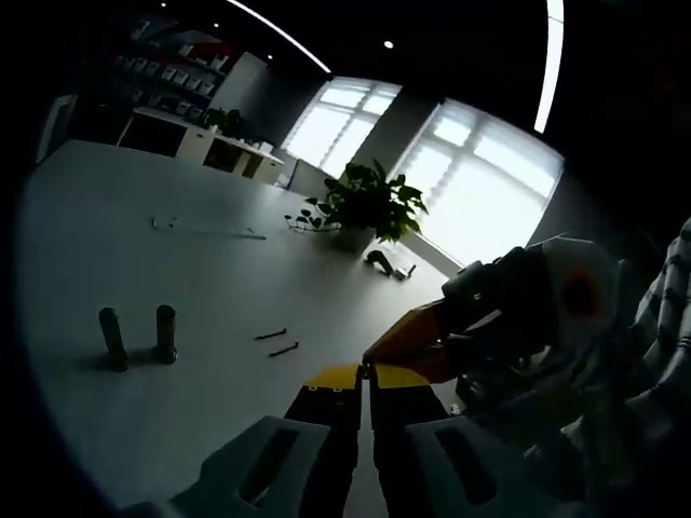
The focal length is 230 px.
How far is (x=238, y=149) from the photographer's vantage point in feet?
9.808

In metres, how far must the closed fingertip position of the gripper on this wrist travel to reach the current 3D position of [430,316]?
0.045

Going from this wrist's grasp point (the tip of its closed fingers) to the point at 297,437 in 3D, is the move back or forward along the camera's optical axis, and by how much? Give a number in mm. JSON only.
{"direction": "back", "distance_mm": 67}

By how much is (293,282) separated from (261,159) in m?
2.956

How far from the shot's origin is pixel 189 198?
1.498 feet

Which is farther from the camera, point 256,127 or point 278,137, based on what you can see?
point 256,127

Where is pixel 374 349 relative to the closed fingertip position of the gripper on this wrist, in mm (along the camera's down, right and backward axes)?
(-11, 3, -6)

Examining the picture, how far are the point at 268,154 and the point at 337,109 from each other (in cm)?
138.7

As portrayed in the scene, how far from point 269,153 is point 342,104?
59.75 inches

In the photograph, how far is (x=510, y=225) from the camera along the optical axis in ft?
6.598

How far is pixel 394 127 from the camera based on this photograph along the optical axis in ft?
8.467

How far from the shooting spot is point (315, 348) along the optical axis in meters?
0.321

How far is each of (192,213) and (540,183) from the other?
284.0 cm

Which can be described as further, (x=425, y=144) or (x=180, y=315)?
(x=425, y=144)

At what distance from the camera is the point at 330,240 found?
0.858 m

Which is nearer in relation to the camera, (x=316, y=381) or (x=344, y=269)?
(x=316, y=381)

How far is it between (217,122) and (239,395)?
3305 mm

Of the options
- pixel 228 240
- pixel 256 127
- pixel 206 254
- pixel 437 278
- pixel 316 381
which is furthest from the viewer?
pixel 256 127

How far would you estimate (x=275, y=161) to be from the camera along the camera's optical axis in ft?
9.289

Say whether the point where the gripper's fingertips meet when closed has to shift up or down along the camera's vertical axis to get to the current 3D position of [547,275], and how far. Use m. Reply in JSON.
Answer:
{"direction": "up", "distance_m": 0.051}

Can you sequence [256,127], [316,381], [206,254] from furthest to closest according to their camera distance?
[256,127] > [206,254] > [316,381]

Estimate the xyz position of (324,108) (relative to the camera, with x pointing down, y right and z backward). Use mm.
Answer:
(-2744, -660, -3309)

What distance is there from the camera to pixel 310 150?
133.48 inches

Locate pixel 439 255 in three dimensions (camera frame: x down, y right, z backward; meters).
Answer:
(-0.094, 0.834, -2.342)

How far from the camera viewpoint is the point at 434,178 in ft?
7.917

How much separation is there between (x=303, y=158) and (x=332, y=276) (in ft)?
11.483

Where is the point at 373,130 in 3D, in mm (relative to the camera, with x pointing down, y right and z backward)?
(-1820, 151, -2718)
